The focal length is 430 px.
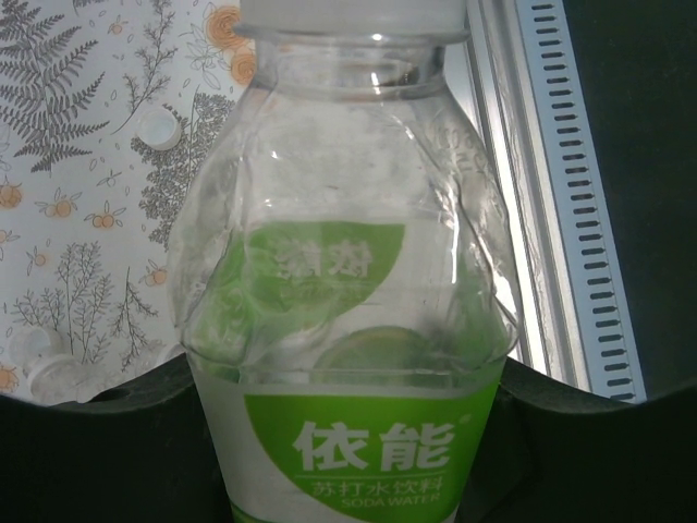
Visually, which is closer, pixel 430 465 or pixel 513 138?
pixel 430 465

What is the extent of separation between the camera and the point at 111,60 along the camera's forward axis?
34.7 cm

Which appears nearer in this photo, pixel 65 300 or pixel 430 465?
pixel 430 465

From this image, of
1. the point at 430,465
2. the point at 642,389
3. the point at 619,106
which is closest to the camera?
the point at 430,465

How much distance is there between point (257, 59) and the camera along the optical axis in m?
0.368

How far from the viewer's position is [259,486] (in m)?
0.072

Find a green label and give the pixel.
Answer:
[370,410]

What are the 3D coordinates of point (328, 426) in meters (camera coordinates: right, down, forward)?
(-0.002, 0.026, 0.066)

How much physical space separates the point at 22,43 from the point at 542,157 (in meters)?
0.435

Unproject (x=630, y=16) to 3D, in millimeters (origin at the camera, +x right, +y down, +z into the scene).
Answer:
(242, -208, 357)

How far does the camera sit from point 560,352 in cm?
31.8

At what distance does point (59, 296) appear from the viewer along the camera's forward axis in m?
0.320

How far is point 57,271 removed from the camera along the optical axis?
323mm

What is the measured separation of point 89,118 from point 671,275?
0.475m

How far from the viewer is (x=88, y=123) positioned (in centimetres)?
33.9

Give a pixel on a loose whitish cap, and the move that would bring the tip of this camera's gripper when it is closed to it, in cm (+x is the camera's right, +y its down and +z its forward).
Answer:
[163,128], offset (-14.4, -12.5, 18.5)

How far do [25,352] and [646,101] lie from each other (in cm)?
52.5

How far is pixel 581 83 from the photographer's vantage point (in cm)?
34.8
